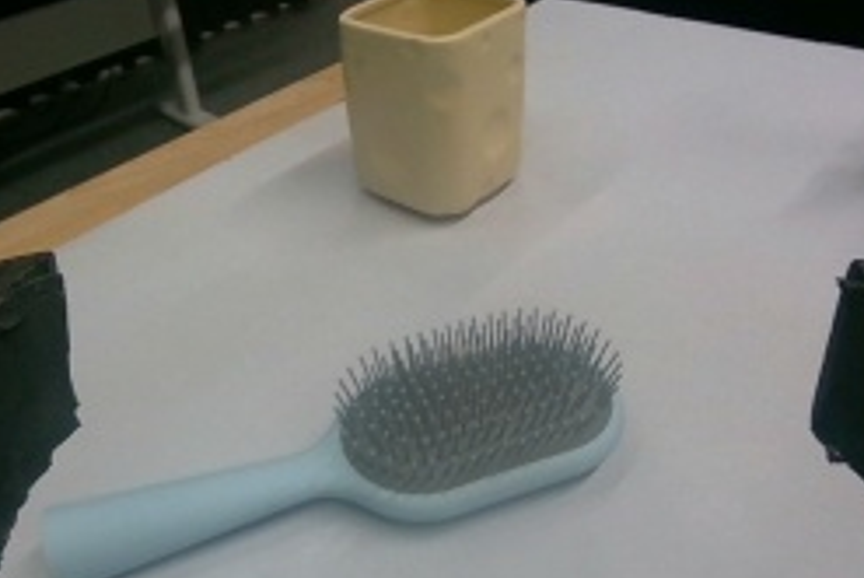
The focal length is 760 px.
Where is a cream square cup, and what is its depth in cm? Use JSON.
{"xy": [438, 92], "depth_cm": 39.0}
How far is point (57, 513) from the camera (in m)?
0.27
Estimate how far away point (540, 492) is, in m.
0.29
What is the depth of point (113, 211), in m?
0.52
